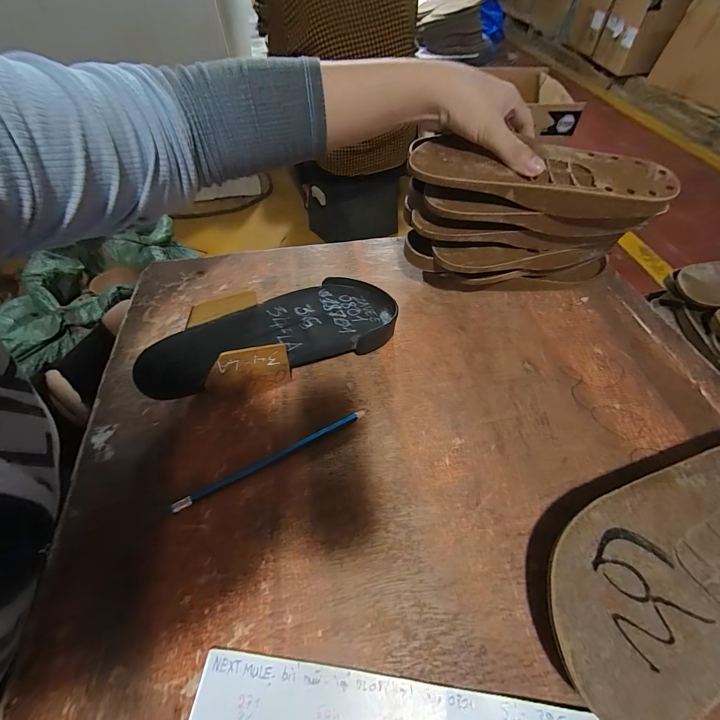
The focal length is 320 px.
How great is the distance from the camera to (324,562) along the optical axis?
22.8 cm

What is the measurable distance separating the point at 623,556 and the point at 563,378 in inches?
6.12

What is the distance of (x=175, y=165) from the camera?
0.252 m

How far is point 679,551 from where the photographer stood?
7.97 inches

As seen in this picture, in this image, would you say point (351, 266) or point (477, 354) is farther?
point (351, 266)

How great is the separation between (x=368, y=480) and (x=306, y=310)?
6.90 inches

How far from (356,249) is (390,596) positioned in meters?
0.375

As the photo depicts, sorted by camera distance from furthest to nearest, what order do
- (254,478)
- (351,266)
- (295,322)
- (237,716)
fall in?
1. (351,266)
2. (295,322)
3. (254,478)
4. (237,716)

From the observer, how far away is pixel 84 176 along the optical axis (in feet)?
0.662

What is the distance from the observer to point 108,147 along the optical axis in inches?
8.12

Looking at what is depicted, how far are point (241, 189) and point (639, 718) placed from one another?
5.803ft

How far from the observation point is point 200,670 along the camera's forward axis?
19.8cm

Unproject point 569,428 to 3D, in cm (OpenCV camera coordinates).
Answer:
(18.5, 6.0, 28.1)

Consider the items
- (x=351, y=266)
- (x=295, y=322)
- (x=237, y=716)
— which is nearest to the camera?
(x=237, y=716)

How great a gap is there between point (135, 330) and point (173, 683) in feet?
1.019

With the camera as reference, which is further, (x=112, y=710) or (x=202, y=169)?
(x=202, y=169)

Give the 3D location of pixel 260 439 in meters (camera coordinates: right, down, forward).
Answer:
(-0.088, 0.070, 0.282)

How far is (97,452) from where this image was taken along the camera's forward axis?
27.7 centimetres

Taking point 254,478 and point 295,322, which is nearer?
point 254,478

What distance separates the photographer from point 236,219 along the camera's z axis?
1483 millimetres

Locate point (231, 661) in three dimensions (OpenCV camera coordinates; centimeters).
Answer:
(-8.0, 18.9, 19.9)

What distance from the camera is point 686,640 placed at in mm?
178

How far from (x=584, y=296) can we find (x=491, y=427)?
217 mm
